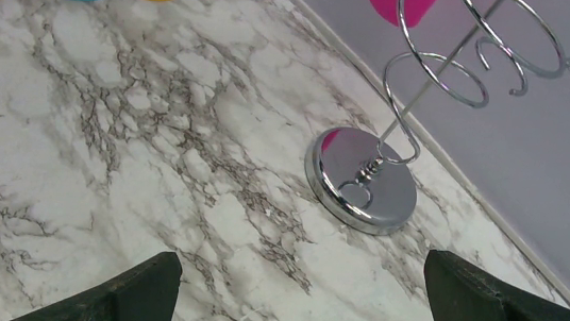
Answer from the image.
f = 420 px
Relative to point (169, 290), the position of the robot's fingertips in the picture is higher.
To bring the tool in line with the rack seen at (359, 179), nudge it right.
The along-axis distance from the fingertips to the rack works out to 0.249 metres.
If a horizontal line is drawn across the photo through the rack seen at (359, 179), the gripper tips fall below it.
